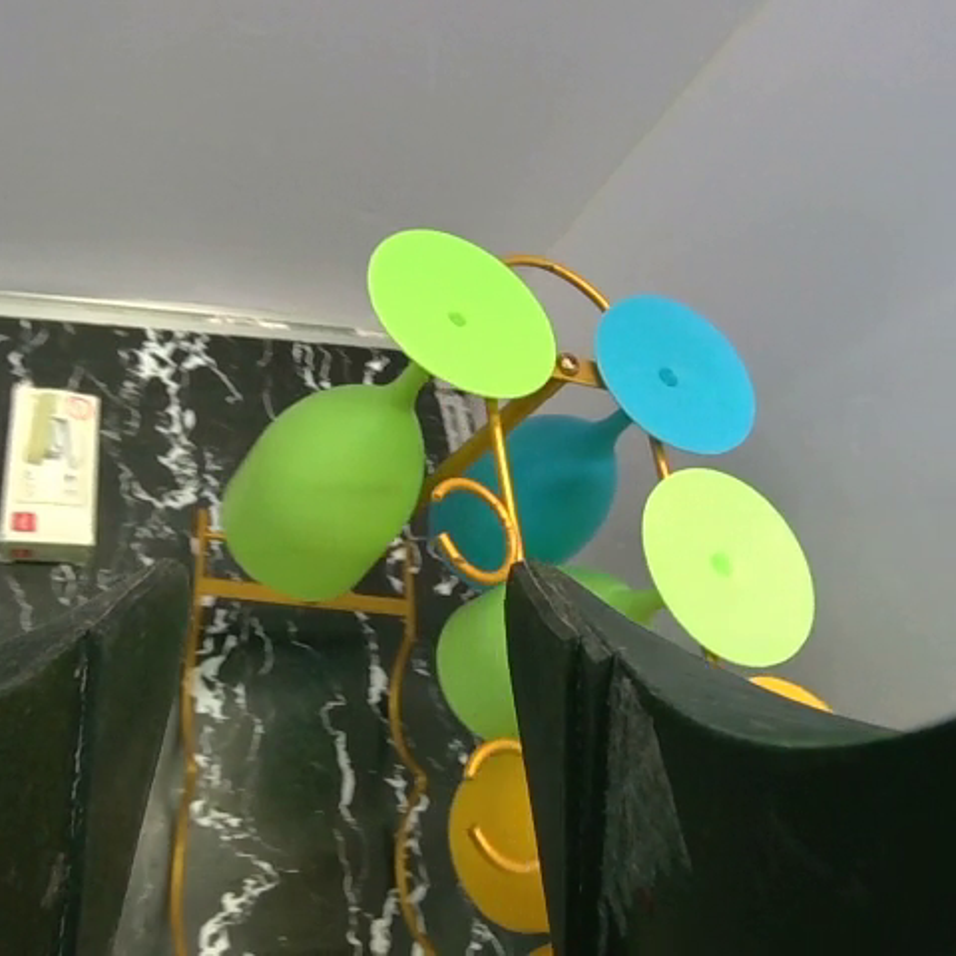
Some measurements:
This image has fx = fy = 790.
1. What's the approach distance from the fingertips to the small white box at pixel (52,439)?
27.2 cm
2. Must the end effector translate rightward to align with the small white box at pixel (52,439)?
No
